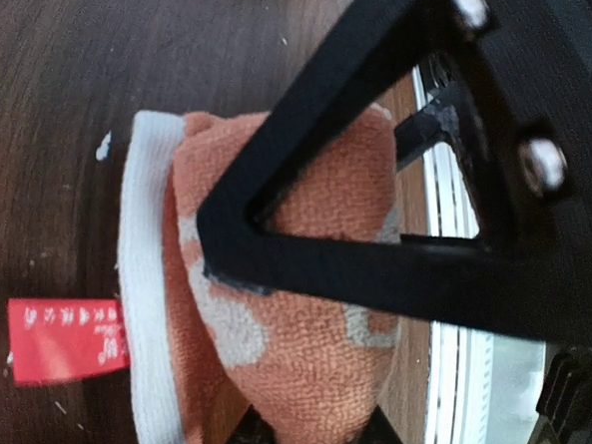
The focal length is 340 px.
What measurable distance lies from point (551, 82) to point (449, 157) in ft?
0.747

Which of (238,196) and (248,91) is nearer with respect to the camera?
(238,196)

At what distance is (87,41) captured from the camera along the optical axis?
0.263ft

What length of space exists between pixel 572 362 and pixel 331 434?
0.233 ft

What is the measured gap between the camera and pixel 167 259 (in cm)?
7.9

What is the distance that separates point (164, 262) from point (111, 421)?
0.049 metres

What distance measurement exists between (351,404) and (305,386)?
11 millimetres

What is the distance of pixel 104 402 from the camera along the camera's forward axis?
0.072 meters

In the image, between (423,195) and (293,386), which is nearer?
(293,386)

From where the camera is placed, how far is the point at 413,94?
0.216m

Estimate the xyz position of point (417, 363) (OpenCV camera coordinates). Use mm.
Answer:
(70, 82, 174)

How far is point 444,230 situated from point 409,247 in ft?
0.606

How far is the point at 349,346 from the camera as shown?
0.063m

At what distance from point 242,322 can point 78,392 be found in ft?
0.173

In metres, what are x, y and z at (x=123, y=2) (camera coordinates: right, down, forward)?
(-0.060, -0.075, 0.088)

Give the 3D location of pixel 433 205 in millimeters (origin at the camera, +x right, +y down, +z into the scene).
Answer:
(91, -12, 208)

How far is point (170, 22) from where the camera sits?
10.0cm

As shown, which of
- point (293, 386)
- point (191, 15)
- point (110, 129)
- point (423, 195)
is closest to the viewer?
point (293, 386)

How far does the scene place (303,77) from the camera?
0.056m

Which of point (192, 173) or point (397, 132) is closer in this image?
point (192, 173)

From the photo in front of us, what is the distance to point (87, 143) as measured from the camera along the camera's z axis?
8.0 cm

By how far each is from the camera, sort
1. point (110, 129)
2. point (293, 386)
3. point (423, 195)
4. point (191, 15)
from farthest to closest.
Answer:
point (423, 195)
point (191, 15)
point (110, 129)
point (293, 386)

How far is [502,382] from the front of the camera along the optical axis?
28.4 centimetres
